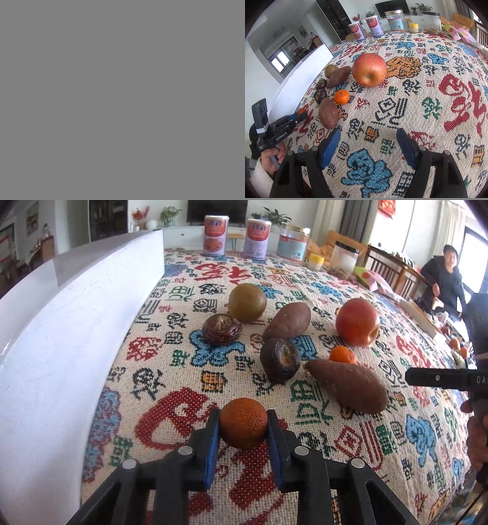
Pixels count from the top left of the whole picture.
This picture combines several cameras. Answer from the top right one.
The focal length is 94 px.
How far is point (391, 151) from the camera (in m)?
0.113
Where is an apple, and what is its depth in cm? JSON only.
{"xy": [369, 70], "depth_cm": 14.9}
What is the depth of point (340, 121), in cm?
17.4
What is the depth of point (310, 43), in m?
3.283
